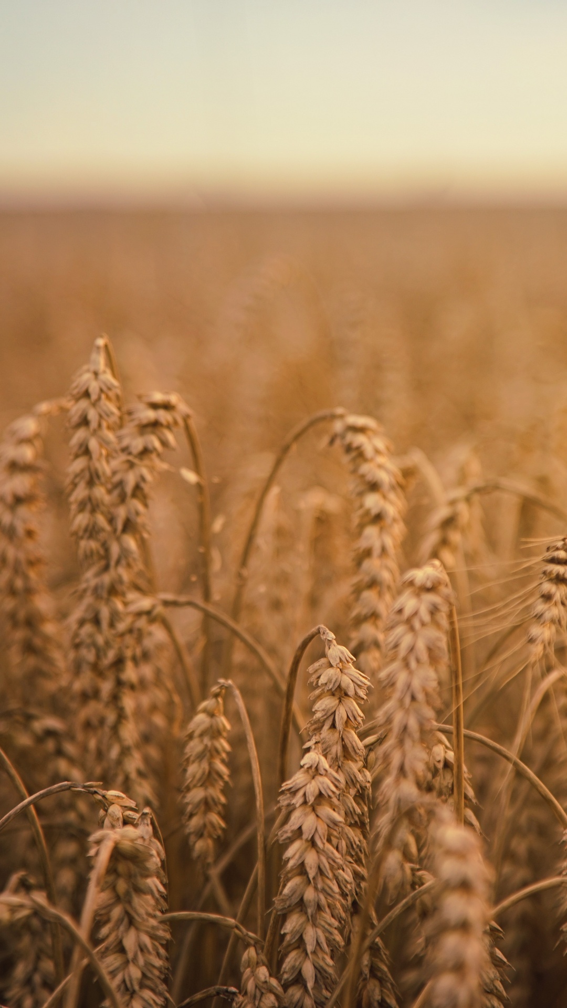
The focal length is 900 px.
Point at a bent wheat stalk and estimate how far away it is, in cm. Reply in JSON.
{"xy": [260, 504], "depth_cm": 24.8}
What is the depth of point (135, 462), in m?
0.21
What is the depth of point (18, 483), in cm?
22.8
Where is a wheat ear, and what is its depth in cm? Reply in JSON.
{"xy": [100, 588], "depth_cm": 21.7}
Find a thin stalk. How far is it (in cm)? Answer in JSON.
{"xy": [202, 537], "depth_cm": 25.2}
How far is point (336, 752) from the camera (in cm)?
17.1
